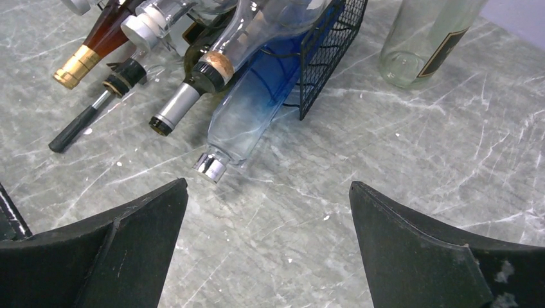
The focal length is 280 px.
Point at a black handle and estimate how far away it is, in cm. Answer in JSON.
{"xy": [65, 137], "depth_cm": 39.4}
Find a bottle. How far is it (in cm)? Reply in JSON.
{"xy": [432, 24], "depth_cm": 30.8}
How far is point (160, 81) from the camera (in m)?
0.435
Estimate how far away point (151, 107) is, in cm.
41.8
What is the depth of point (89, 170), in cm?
38.5
